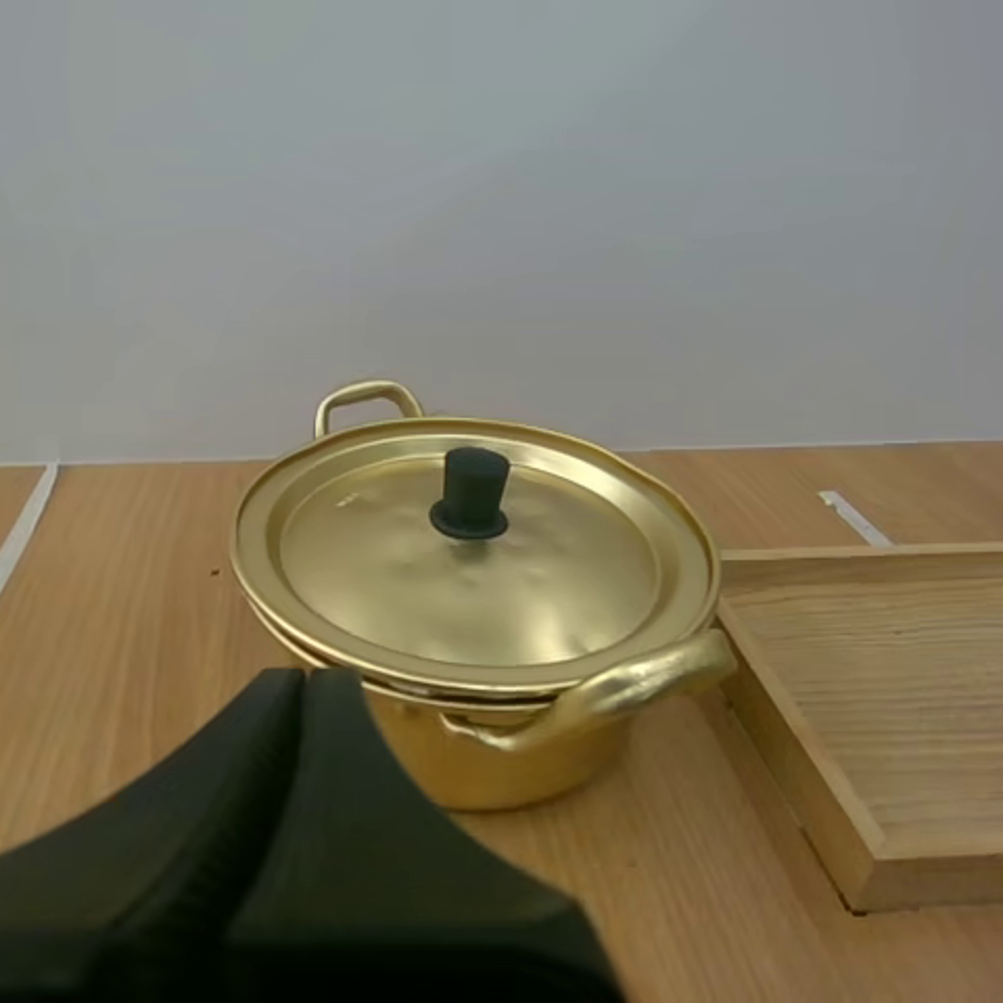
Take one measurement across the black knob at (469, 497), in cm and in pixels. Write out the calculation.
Real size ≈ 3.1 cm
Edge pixels: (468, 538), (471, 448)
Size in pixels = √((471 - 468)² + (538 - 448)²) = 90 px
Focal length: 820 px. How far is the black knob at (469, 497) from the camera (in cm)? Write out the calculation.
Distance = focal length · real size / size in pixels = 820 · 3.1 / 90 = 28.2 cm
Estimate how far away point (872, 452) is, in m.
0.514
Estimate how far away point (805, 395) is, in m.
0.502
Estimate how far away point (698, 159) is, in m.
0.424
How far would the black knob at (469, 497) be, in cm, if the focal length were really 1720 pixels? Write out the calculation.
Distance = focal length · real size / size in pixels = 1720 · 3.1 / 90 = 59.2 cm
